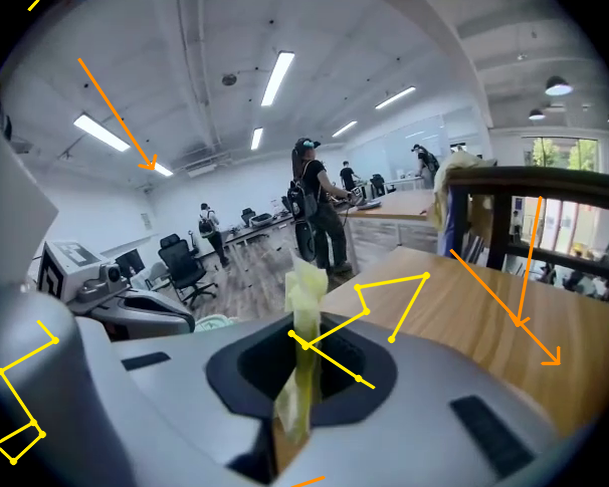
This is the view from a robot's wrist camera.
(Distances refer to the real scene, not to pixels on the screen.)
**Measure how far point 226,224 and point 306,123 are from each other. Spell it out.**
four hundred thirty-five centimetres

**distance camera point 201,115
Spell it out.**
two hundred sixteen centimetres

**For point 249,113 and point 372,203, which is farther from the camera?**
point 249,113

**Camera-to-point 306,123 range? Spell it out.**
four hundred twenty-seven centimetres

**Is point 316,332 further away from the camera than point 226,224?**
no

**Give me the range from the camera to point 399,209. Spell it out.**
ninety-eight centimetres

